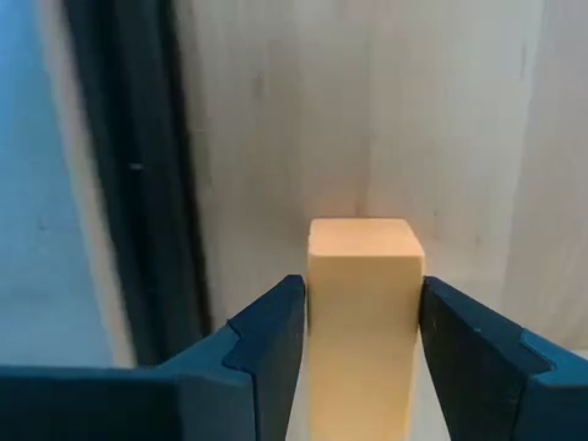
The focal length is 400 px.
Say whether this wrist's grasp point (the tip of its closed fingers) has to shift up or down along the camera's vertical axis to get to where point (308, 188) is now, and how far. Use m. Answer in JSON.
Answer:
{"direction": "up", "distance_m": 0.030}

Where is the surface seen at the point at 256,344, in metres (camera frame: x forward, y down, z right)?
(0.067, 0.021, -0.006)

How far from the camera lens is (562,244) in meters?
0.122

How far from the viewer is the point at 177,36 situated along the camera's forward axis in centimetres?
11.5

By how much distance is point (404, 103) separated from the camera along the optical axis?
11.4cm

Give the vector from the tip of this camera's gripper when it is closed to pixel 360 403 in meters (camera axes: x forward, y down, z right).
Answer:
(0.005, 0.033, 0.000)

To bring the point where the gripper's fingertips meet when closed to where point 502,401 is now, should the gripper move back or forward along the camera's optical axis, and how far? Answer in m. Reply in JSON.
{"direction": "back", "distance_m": 0.046}

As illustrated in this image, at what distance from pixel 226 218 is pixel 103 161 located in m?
0.039

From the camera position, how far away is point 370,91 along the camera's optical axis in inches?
4.51

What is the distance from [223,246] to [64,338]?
0.070 metres

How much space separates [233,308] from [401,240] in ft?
0.218

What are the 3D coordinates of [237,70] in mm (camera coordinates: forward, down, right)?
(117, -43, -16)

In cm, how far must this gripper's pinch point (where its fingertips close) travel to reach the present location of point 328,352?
1.9

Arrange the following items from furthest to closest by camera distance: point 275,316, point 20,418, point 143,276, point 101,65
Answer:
point 143,276 > point 101,65 > point 275,316 > point 20,418

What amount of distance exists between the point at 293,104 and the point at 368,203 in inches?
1.50

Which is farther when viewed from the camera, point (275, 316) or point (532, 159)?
point (532, 159)

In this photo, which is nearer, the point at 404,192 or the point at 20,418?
the point at 20,418

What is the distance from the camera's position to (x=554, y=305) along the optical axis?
12.9 cm

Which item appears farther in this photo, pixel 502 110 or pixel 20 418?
pixel 502 110

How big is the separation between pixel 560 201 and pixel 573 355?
75mm

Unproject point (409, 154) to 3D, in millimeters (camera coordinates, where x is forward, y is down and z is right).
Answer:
(119, -20, 36)

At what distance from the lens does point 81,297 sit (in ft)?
0.468

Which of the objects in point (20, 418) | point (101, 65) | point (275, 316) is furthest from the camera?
point (101, 65)

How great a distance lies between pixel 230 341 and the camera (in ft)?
0.223

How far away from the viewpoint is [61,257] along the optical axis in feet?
0.453

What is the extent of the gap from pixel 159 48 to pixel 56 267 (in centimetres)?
8.1

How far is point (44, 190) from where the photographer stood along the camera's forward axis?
131 millimetres
